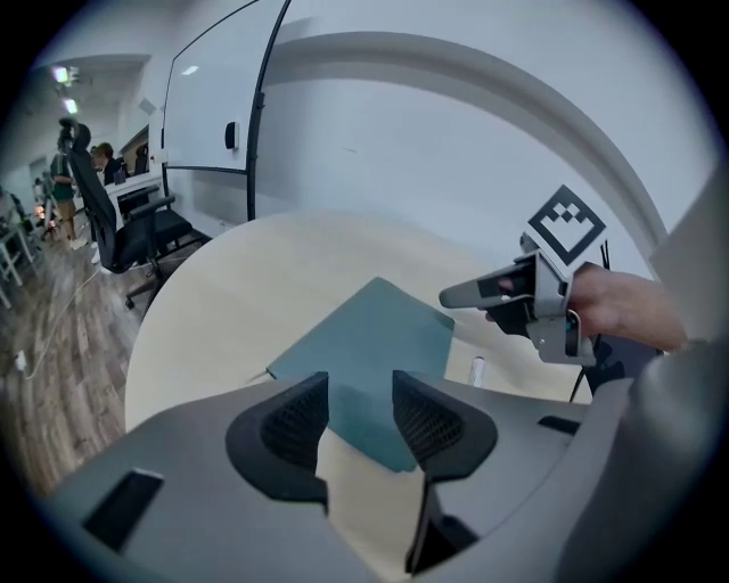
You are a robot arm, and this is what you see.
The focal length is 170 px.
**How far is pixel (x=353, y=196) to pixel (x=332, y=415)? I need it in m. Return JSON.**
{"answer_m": 0.872}

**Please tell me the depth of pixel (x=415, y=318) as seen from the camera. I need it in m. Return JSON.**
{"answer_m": 0.249}

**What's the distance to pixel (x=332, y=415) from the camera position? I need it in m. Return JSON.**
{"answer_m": 0.132}

